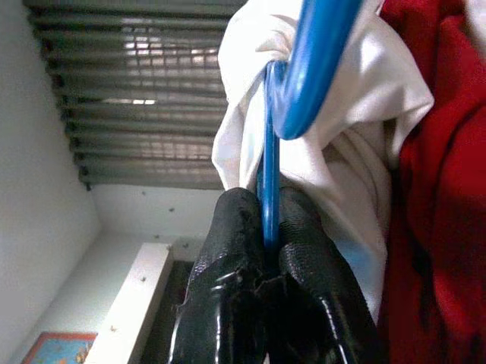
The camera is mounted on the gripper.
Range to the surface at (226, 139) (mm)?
Somewhere near 117 millimeters.
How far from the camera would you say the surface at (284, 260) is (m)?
0.065 meters from the camera.
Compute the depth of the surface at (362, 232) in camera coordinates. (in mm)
It's roughly 95 millimeters from the lens.
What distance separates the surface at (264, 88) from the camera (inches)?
Roughly 3.6 inches.
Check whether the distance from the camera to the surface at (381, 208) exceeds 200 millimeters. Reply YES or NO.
NO.
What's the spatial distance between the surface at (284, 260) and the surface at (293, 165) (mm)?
Estimated: 33 millimeters.
